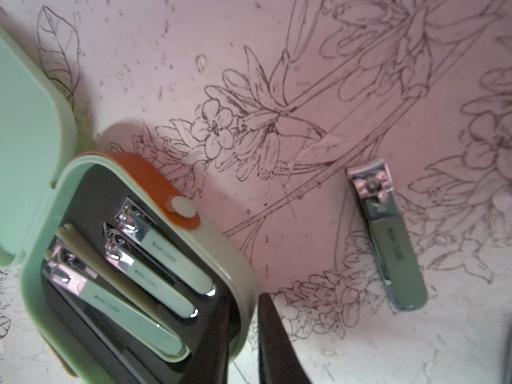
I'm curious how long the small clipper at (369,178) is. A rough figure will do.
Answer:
5 cm.
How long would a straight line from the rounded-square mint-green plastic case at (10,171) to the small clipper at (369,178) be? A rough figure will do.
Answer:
Best guess: 19 cm.
